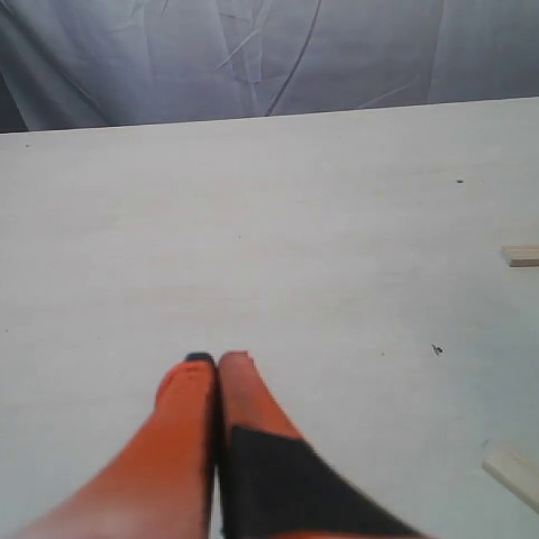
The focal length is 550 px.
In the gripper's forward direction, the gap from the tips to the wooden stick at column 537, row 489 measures 0.111 m.
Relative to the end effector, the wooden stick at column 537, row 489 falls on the right.
